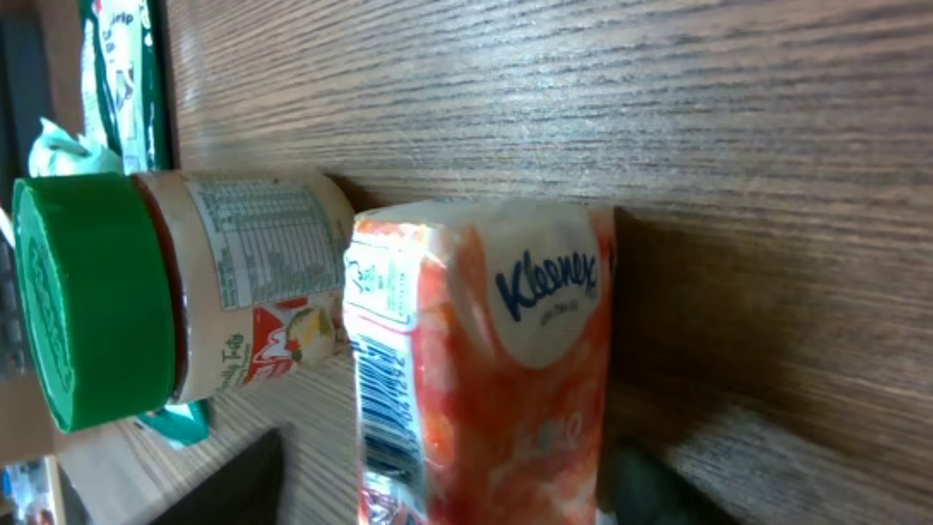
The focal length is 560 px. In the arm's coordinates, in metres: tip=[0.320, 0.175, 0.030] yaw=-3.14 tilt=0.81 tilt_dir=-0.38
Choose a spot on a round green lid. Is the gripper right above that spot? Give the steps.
Round green lid: at (89, 260)
Spot straight below the gripper: (447, 455)
Error right in the image ≈ -0.078 m
Error up in the image ≈ 0.028 m
Image right, in the arm's axes = (cos(yaw), sin(yaw)) = (cos(-3.14), sin(-3.14)) = (-1.000, -0.002)
Image up, in the arm's axes = (-sin(yaw), cos(yaw)) = (0.002, -1.000)
Move = error right × image right + error up × image up = -0.078 × (-1.000, -0.002) + 0.028 × (0.002, -1.000) = (0.078, -0.028) m
New position = tip + move = (0.320, 0.175) + (0.078, -0.028) = (0.398, 0.147) m
Length of the move = √(0.078² + (-0.028)²) = 0.083 m
Lined up (within 0.02 m)? 0.083 ≥ 0.02, so no
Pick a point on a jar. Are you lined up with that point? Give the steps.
Jar: at (182, 264)
Spot straight below the gripper: (447, 455)
Error right in the image ≈ -0.074 m
Error up in the image ≈ 0.026 m
Image right, in the arm's axes = (cos(yaw), sin(yaw)) = (cos(-3.14), sin(-3.14)) = (-1.000, -0.002)
Image up, in the arm's axes = (-sin(yaw), cos(yaw)) = (0.002, -1.000)
Move = error right × image right + error up × image up = -0.074 × (-1.000, -0.002) + 0.026 × (0.002, -1.000) = (0.074, -0.026) m
New position = tip + move = (0.320, 0.175) + (0.074, -0.026) = (0.394, 0.149) m
Length of the move = √(0.074² + (-0.026)²) = 0.078 m
Lined up (within 0.02 m)? 0.078 ≥ 0.02, so no
